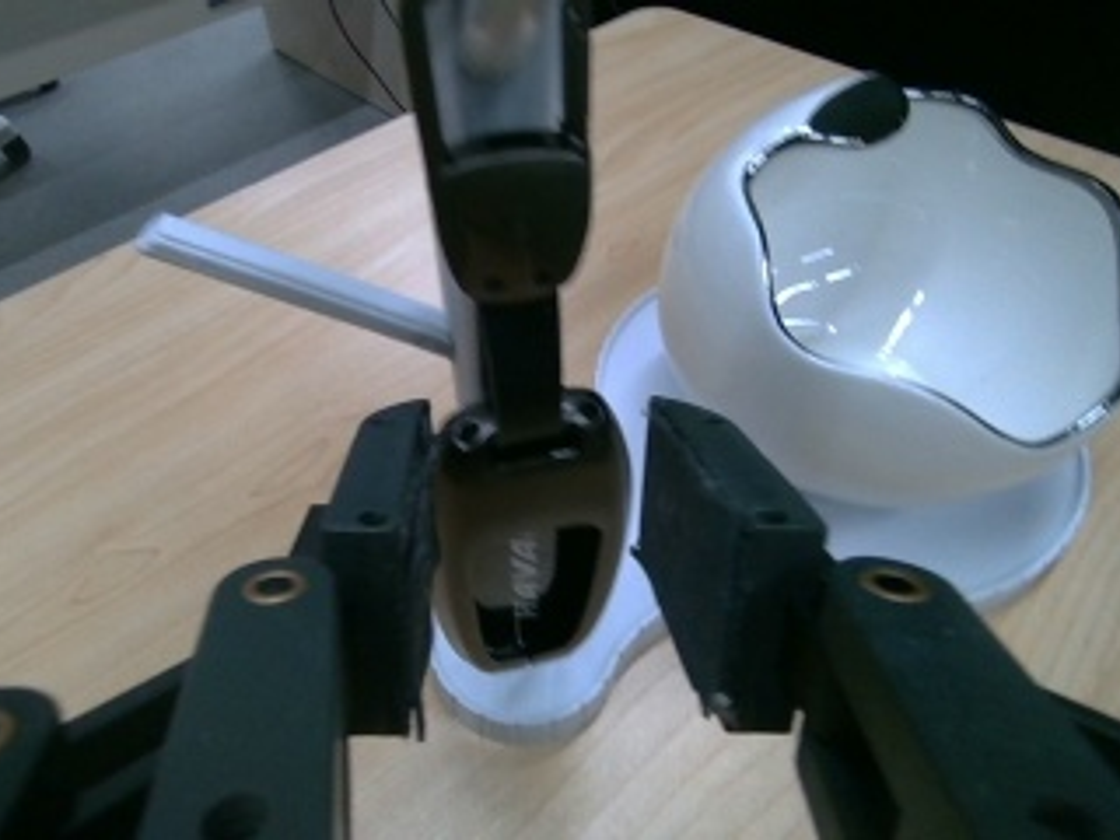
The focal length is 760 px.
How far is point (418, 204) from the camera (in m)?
0.399
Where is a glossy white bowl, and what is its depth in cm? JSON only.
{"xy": [897, 316], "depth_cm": 27.2}
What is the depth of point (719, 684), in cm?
8.1
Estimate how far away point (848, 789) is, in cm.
6.7
